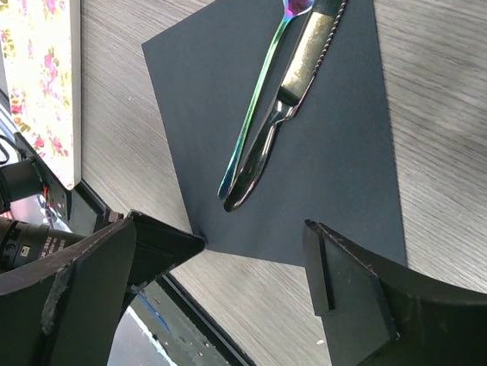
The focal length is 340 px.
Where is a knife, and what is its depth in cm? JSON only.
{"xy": [320, 26], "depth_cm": 18.9}
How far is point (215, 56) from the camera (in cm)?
24.9
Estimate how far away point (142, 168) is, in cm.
36.9
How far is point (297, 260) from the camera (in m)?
0.26
